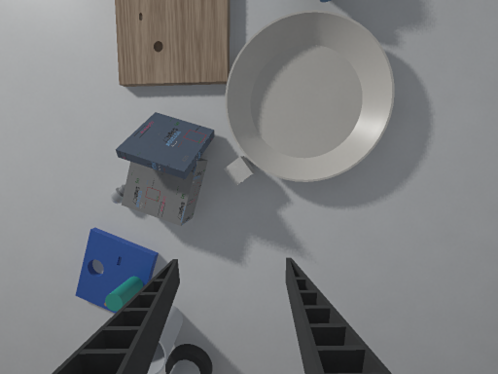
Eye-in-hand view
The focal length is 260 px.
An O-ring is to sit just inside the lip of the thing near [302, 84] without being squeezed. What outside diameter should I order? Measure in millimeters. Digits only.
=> 238
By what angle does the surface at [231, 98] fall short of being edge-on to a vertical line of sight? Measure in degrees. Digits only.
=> 50
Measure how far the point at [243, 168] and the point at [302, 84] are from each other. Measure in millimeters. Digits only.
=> 160
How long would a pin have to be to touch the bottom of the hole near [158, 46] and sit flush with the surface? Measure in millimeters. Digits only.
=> 11
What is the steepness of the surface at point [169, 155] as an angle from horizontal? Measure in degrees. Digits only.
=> 52
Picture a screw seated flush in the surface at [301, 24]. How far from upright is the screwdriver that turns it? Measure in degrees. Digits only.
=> 39
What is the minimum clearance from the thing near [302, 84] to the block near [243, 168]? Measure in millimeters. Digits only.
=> 7
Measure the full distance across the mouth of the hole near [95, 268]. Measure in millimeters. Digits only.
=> 35
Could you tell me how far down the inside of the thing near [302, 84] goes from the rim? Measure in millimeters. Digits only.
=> 27
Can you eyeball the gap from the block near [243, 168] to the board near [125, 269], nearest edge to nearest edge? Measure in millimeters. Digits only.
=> 207
